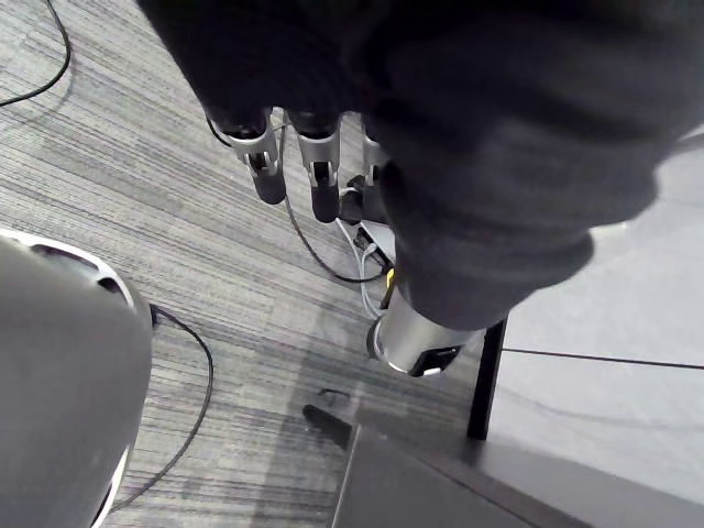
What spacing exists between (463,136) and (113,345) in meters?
0.178

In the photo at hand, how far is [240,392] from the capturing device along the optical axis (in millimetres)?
610

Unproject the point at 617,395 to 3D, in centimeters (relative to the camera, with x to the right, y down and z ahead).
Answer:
(48.3, 22.2, 61.5)

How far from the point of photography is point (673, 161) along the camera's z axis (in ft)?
2.215

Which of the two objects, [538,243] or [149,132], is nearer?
[538,243]

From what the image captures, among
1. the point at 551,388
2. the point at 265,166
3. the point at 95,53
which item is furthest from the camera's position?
the point at 551,388

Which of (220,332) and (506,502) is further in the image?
(220,332)

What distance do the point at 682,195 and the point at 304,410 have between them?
0.866 m

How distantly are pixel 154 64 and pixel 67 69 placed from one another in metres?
0.137

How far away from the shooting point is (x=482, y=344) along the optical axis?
91.6 centimetres

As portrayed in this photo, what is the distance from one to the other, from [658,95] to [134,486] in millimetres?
721

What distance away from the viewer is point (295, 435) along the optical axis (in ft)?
2.122

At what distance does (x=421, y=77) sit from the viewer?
0.047m

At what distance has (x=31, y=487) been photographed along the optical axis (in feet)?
0.344

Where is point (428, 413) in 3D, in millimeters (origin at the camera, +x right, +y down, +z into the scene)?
(167, 335, 810)

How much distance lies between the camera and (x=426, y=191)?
6.3 cm

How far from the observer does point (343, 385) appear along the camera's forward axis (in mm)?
709

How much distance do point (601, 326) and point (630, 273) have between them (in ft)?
0.404

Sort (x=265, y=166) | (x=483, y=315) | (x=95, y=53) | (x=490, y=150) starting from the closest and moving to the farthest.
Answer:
(x=490, y=150) < (x=483, y=315) < (x=265, y=166) < (x=95, y=53)

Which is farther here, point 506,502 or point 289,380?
point 289,380

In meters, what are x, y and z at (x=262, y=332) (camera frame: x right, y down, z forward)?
(-0.193, 0.109, 0.643)

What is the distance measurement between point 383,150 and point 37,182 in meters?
0.697

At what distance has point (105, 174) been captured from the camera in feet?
1.828
